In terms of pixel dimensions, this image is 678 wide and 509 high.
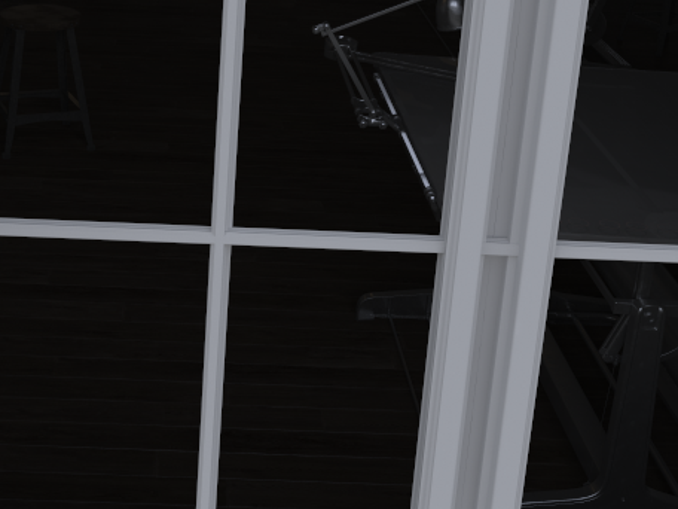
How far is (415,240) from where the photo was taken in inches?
61.3

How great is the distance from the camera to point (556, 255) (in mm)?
1578

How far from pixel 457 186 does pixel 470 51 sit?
6.3 inches

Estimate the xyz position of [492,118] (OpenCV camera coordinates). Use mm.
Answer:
(171, -151, 1477)

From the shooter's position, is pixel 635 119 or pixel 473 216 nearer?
pixel 473 216

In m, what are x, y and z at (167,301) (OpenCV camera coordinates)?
(-0.52, 0.14, 3.98)

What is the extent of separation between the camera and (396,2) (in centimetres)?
780

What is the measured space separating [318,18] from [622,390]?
469cm

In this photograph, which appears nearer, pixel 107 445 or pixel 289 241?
pixel 289 241

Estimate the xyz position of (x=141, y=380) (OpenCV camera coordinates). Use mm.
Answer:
(-525, 332, 3550)

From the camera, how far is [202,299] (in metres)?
4.01

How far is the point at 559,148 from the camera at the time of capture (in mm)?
1500

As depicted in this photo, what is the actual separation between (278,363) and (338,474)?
531 millimetres

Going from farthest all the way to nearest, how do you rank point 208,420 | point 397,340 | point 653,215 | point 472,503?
point 397,340 > point 653,215 > point 472,503 > point 208,420

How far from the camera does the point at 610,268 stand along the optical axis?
3610 millimetres

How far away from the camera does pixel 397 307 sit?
4.01m

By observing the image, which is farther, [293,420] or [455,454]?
[293,420]

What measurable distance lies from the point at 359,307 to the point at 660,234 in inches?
54.6

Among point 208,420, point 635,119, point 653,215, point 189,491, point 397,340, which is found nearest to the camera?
point 208,420

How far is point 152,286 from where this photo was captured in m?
4.06

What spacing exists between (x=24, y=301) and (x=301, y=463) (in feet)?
3.61

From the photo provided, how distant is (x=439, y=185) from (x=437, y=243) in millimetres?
1296

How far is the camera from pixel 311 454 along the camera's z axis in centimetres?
331
